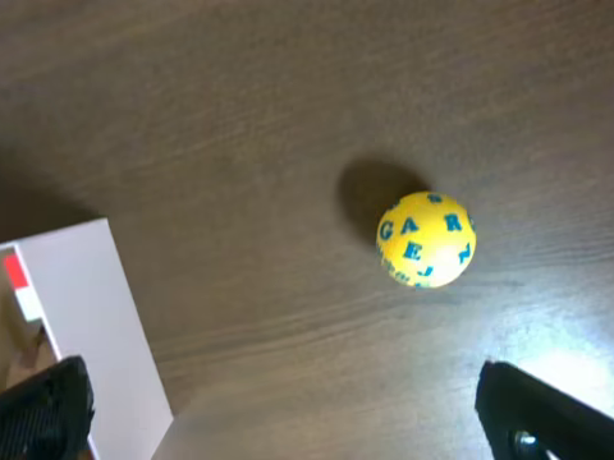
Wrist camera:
fingers to the yellow ball at pixel 425,238 forward along the gripper's pointing direction:
164mm
side offset from the fingertips to the yellow ball at pixel 425,238:
right: 85mm
